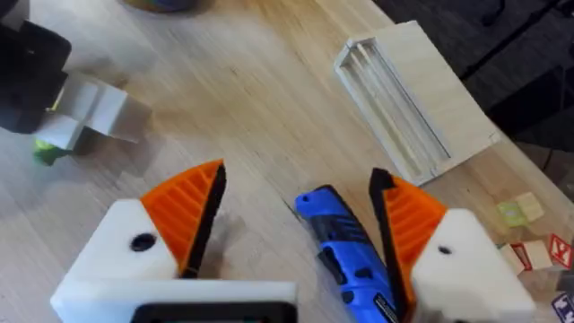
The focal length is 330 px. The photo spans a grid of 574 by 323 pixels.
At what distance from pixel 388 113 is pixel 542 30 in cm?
255.0

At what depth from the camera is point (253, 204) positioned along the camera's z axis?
0.327 metres

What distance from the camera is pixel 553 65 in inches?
82.63

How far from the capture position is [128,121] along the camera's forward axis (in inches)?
10.29

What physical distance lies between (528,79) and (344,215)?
222.6 centimetres

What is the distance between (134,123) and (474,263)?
25.6 centimetres

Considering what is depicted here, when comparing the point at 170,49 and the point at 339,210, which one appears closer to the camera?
the point at 339,210

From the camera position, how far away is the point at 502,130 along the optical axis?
1.391 meters

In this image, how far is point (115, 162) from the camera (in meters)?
0.308

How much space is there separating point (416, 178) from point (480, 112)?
0.113 m

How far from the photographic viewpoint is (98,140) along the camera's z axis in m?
0.312

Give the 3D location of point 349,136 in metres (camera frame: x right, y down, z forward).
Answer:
(0.069, -0.024, 0.389)

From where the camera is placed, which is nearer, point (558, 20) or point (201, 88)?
point (201, 88)

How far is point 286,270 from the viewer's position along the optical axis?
0.311 metres

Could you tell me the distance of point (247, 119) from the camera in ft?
1.187

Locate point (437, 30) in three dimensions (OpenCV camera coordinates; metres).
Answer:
(0.858, -0.740, 1.926)

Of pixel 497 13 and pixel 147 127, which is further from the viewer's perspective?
pixel 497 13

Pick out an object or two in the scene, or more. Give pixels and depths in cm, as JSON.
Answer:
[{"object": "screwdriver", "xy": [349, 256], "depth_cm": 29.5}, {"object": "light wooden block", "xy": [414, 99], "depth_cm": 37.3}]
